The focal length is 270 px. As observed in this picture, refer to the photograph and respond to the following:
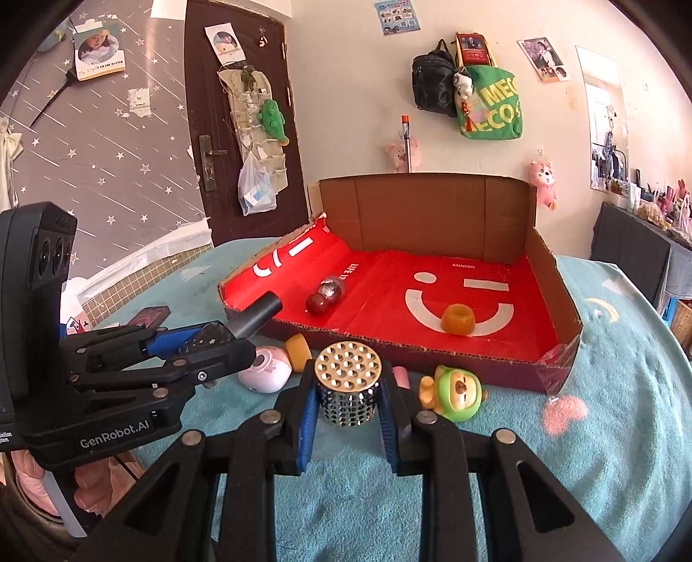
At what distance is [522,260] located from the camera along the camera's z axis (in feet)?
1.116

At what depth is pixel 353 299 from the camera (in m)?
0.332

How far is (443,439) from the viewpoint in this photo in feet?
0.218

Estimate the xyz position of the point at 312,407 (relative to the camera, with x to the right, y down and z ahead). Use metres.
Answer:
(-0.013, 0.040, 0.092)

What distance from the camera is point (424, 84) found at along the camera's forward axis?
88.4cm

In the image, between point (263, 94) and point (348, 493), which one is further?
point (263, 94)

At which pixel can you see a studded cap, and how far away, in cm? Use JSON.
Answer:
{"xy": [347, 385], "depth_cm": 9.4}

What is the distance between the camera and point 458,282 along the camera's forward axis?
1.133ft

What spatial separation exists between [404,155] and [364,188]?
0.997 m

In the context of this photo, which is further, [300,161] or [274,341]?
[300,161]

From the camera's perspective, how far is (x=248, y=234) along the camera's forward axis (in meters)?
1.237

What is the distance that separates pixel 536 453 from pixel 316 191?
47.5cm

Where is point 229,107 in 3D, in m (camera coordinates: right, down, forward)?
(-0.551, -0.910, 0.915)

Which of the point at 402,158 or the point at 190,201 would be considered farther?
the point at 402,158

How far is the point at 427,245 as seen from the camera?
1.369ft

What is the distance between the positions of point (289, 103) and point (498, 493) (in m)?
1.817

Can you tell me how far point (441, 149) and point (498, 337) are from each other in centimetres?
130.3

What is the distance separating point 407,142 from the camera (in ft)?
3.727
